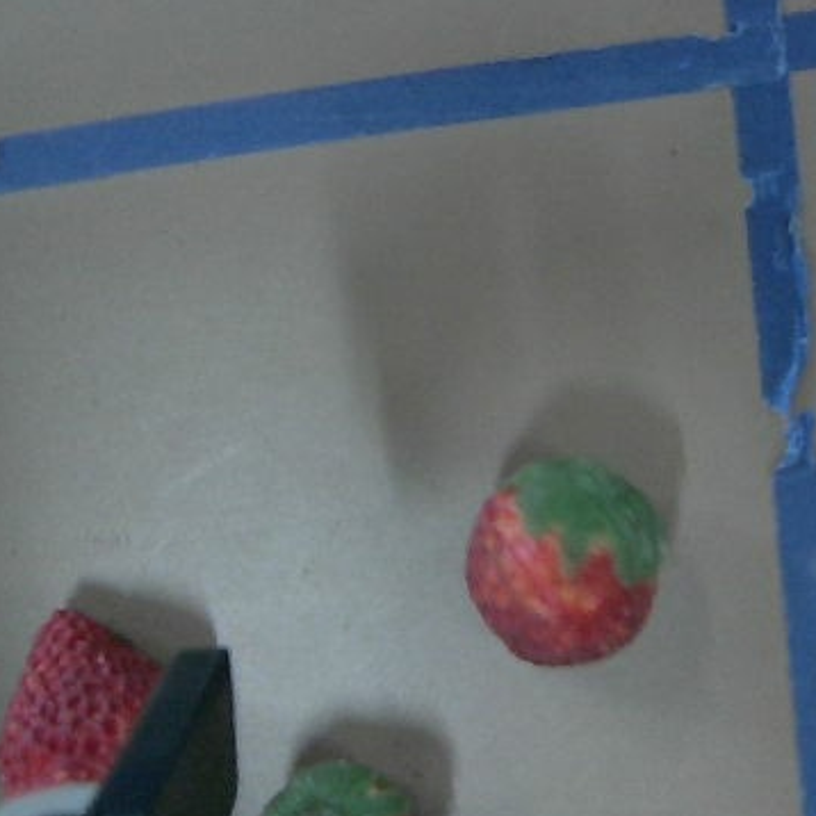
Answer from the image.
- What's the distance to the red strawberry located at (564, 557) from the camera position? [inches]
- Around 6.9 inches.
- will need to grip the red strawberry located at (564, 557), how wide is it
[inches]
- That'd be about 1.3 inches.
